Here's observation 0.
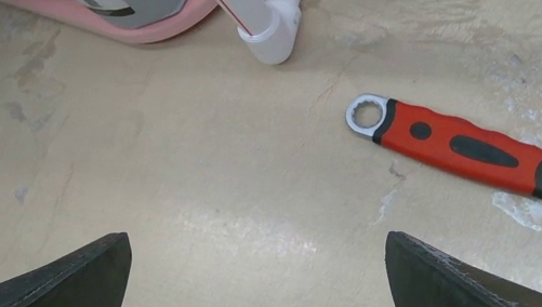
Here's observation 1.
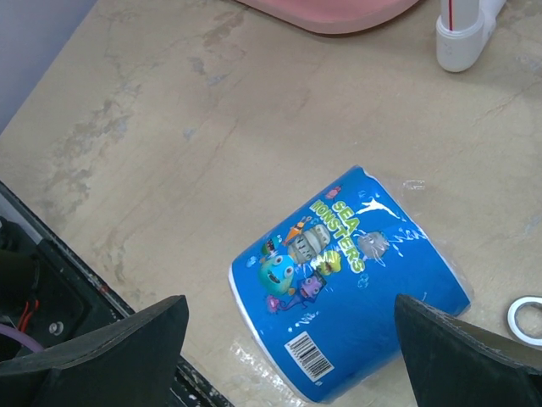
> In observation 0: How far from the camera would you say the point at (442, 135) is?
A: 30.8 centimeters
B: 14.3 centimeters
A
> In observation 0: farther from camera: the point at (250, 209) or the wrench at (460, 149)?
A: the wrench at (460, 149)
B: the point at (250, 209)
B
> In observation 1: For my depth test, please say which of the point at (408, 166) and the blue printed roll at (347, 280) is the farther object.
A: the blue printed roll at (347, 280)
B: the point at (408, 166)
B
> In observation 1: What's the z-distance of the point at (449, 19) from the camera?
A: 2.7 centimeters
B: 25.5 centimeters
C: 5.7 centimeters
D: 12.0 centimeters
B
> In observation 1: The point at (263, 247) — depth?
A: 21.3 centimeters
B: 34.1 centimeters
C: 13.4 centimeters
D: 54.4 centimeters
A
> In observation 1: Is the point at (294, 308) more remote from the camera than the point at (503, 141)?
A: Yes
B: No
B
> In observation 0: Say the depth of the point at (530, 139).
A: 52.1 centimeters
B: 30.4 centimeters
B
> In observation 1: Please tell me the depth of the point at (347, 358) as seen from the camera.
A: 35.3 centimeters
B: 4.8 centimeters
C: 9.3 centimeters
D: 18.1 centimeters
D
